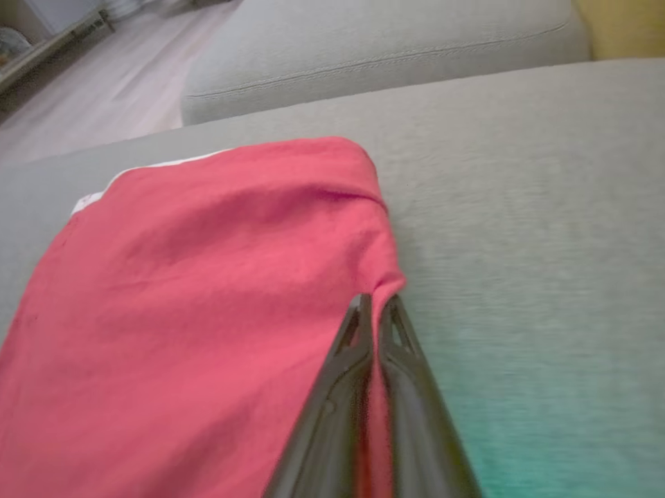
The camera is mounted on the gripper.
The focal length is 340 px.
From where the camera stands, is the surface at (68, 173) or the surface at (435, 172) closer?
the surface at (435, 172)
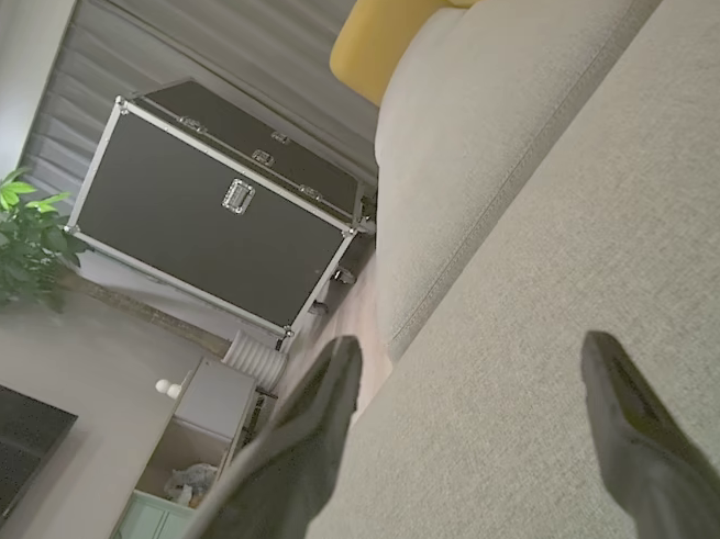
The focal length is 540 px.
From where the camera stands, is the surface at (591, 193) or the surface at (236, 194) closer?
the surface at (591, 193)
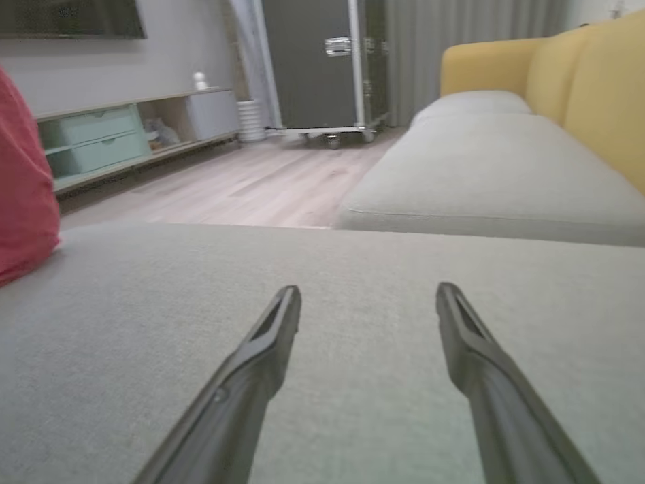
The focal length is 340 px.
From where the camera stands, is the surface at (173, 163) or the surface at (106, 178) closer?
the surface at (106, 178)
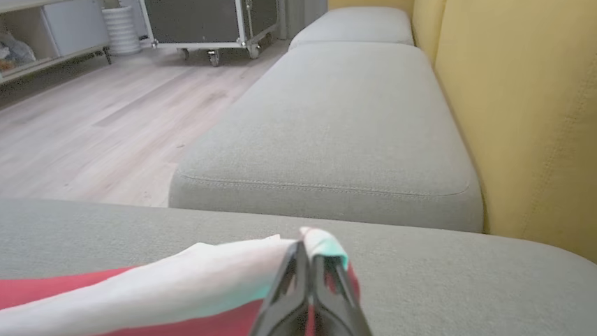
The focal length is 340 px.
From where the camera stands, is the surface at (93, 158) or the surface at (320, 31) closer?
the surface at (93, 158)
